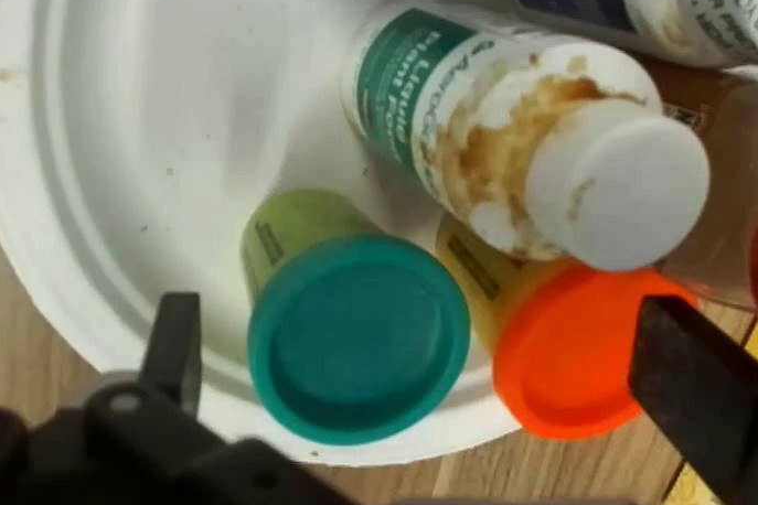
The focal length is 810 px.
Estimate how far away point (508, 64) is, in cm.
14.3
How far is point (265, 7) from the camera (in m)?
0.201
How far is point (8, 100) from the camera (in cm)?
17.8
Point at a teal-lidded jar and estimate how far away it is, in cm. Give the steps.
Pixel: (358, 336)
Edges: (350, 203), (365, 442)
Size in the image = sqrt((365 - 350)^2 + (442 - 203)^2) = 239 px
True size ≈ 5.7 cm
Depth = focal length * true size / size in the image = 810 * 5.7 / 239 = 19.3 cm
